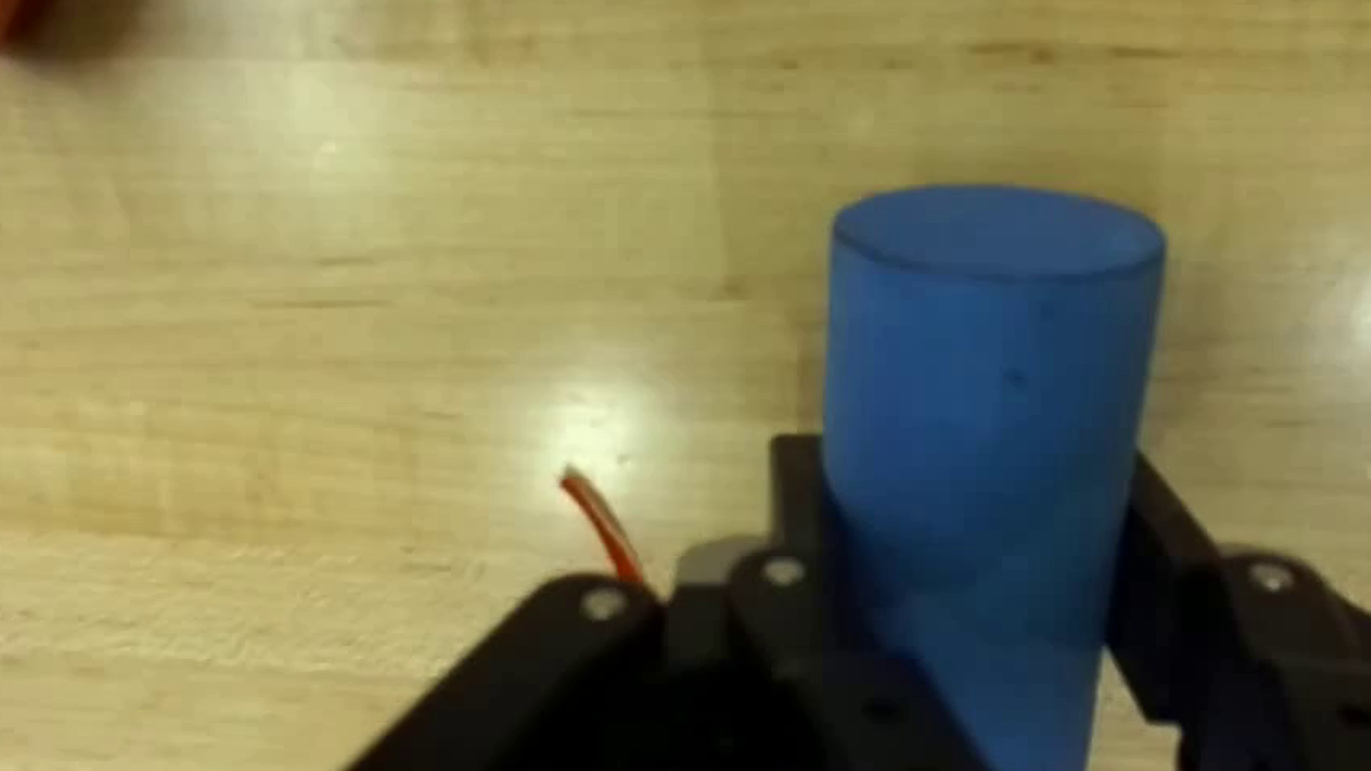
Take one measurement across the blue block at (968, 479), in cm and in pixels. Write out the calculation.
Physical size ≈ 3.6 cm
Edge pixels: (823, 458), (1127, 504)
Apparent size = √((1127 − 823)² + (504 − 458)²) = 307 px
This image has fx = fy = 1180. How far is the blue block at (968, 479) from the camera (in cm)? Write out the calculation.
Distance from the camera = focal length × physical size ÷ apparent size = 1180 × 3.6 ÷ 307 = 13.8 cm
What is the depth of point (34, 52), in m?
0.173
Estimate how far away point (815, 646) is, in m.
0.110
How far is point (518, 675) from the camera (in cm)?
10.6
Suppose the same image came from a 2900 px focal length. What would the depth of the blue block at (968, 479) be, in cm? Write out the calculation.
Distance from the camera = focal length × physical size ÷ apparent size = 2900 × 3.6 ÷ 307 = 34.0 cm
